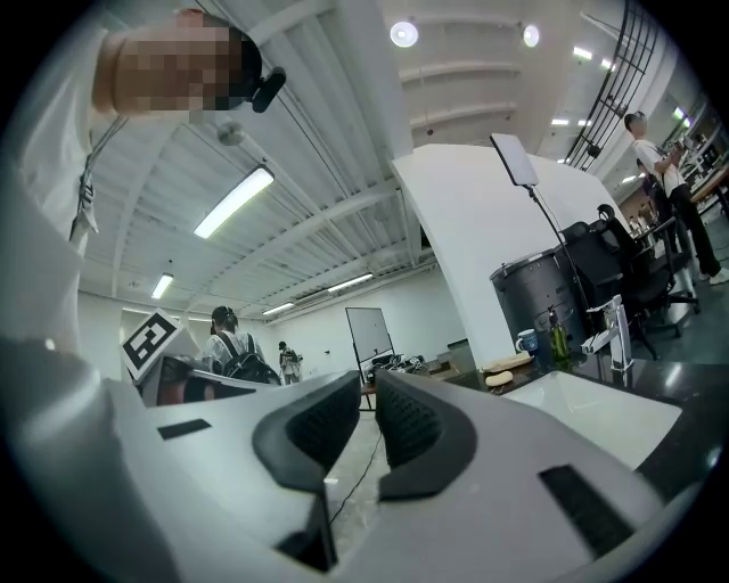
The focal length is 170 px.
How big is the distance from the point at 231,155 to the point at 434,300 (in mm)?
4960

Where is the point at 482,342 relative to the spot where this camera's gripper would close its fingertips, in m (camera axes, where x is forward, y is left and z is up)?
(0.860, -0.768, -0.308)

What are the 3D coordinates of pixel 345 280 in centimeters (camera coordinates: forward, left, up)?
(437.2, 50.7, 15.6)

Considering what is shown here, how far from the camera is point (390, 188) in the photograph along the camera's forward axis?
1.988 meters

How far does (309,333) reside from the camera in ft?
14.986

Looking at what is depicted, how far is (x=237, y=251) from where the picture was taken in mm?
2523

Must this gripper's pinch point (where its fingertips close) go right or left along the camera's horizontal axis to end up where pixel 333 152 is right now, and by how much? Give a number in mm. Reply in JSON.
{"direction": "left", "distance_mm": 329}

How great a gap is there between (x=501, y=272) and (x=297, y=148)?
218.4cm

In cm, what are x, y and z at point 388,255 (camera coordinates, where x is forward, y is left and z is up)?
(383.4, -53.2, 70.6)

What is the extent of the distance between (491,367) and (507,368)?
0.209 ft

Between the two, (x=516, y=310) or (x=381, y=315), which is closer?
(x=516, y=310)

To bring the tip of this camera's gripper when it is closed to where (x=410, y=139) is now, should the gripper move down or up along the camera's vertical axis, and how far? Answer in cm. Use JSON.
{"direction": "up", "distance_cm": 143.7}

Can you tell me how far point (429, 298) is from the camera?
15.123ft

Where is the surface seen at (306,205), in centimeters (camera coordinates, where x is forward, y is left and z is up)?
(214.3, 79.3, 110.3)

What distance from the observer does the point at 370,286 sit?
15.422 feet

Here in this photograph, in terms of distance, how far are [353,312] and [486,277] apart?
2.236 m

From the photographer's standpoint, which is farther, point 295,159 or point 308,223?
point 308,223

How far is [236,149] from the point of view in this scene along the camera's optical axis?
1.126 meters

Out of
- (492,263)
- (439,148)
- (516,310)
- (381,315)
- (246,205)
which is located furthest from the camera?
(381,315)

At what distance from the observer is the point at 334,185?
6.349ft

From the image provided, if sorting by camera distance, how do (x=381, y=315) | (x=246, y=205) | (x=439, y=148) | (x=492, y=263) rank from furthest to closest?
(x=381, y=315)
(x=439, y=148)
(x=246, y=205)
(x=492, y=263)

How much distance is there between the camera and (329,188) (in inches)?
77.57

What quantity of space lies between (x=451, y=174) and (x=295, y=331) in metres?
4.982

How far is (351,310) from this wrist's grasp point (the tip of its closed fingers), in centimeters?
285.0

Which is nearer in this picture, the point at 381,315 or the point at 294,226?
the point at 294,226

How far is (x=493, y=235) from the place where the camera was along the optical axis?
1458 mm

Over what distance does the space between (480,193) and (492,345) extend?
174.9 cm
